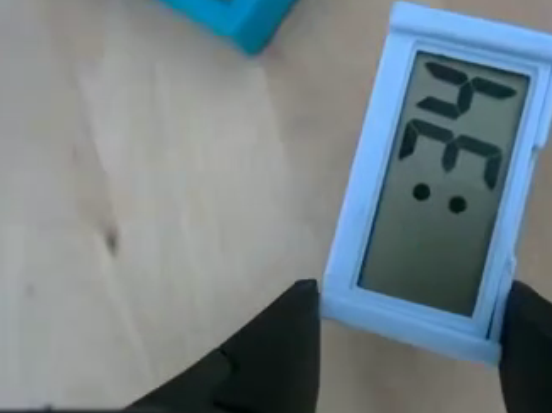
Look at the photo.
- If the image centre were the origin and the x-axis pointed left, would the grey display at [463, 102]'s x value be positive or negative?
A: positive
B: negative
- B
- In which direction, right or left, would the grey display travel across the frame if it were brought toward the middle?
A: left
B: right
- A
